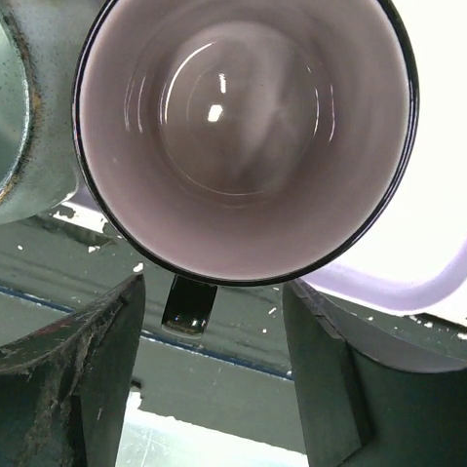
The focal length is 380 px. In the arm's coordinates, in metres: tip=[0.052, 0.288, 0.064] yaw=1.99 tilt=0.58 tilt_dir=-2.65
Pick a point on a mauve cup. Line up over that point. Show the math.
Mauve cup: at (245, 128)
Going straight down, the gripper lands at: (214, 288)
Error right in the image ≈ 0.010 m
Error up in the image ≈ 0.059 m
Image right, in the arm's axes = (cos(yaw), sin(yaw)) = (cos(1.99), sin(1.99)) = (-0.407, 0.913)
Image up, in the arm's axes = (-sin(yaw), cos(yaw)) = (-0.913, -0.407)
Move = error right × image right + error up × image up = 0.010 × (-0.407, 0.913) + 0.059 × (-0.913, -0.407) = (-0.058, -0.015) m
Goal = tip + move = (0.052, 0.288) + (-0.058, -0.015) = (-0.006, 0.273) m
Length of the move = √((-0.058)² + (-0.015)²) = 0.060 m
Already lined up (within 0.02 m)? 0.060 ≥ 0.02, so no
